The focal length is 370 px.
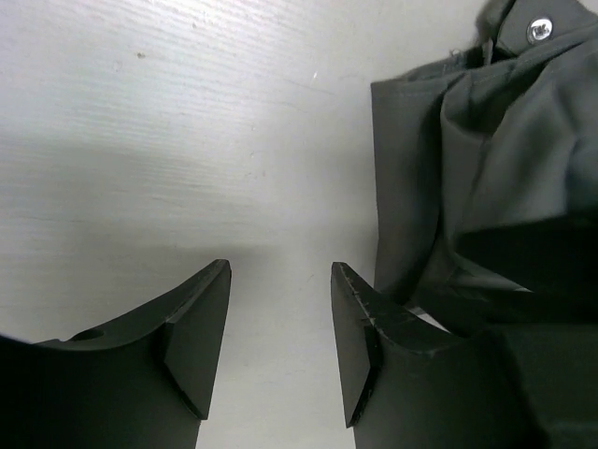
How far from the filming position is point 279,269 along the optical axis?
0.214 meters

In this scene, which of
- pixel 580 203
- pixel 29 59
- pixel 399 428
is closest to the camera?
pixel 399 428

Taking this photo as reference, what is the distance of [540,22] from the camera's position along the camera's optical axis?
0.653 ft

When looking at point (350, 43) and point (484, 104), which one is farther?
point (484, 104)

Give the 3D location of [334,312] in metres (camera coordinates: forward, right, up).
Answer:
(0.136, 0.016, -0.031)

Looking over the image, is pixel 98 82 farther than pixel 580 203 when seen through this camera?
No

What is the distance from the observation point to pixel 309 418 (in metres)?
0.273

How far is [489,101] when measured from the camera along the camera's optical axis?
0.213 m

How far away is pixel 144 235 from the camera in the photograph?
175 mm

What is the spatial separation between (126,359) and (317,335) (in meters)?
0.198

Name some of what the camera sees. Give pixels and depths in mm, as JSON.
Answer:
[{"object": "clothing", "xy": [467, 139], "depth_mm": 204}]

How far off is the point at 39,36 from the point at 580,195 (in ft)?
0.815

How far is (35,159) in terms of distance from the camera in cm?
14.6

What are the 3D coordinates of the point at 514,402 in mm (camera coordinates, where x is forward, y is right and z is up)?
(32, 19, -15)

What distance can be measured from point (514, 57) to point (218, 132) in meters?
0.174

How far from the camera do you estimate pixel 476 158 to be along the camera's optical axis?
0.668 ft

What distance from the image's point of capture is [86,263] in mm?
168

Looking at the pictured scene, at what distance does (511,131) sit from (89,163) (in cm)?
21.0
